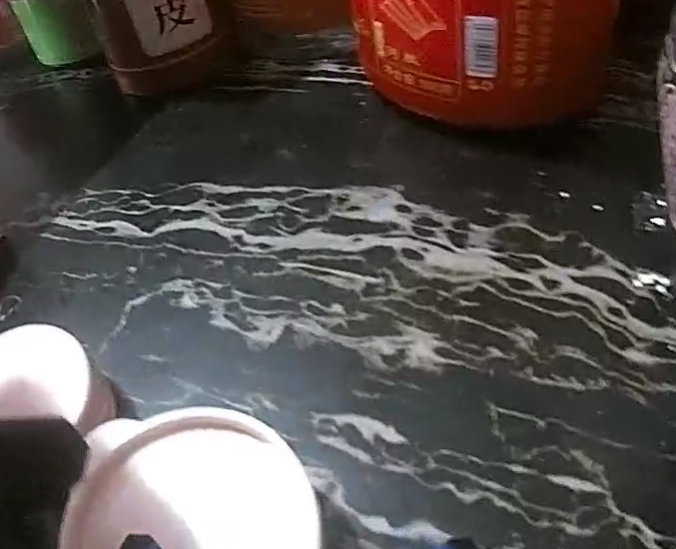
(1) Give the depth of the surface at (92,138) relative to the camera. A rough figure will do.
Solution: 255 mm.
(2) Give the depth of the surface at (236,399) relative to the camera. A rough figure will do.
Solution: 160 mm.
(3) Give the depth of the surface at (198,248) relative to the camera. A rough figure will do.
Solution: 199 mm.
